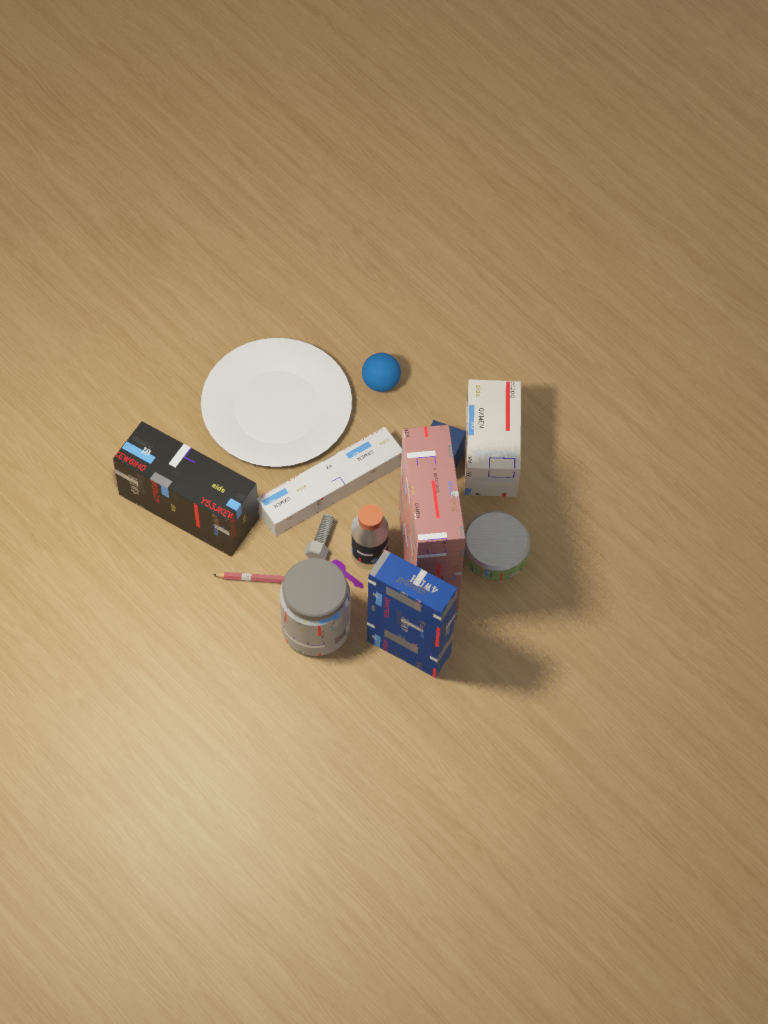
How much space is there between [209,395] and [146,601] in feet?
0.990

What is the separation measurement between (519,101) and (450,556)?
851mm

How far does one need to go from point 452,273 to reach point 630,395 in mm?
302

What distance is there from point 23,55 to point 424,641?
3.688ft

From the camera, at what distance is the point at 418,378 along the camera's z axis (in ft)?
9.635

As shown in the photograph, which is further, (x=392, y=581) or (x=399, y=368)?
(x=399, y=368)

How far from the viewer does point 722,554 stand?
2.818 meters

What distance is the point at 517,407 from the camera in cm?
283.3

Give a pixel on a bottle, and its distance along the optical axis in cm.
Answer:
(369,536), 273.0 cm

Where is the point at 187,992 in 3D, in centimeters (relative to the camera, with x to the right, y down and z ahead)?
(-22.5, 55.0, 253.4)

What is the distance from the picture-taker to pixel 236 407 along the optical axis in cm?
290.5

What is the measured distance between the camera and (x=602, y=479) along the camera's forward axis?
286.8cm

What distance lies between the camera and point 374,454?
9.313ft

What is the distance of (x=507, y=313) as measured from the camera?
298.9 cm

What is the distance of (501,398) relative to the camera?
2840 mm

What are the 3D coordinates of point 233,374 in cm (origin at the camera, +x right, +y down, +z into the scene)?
(-19.9, -18.1, 292.2)
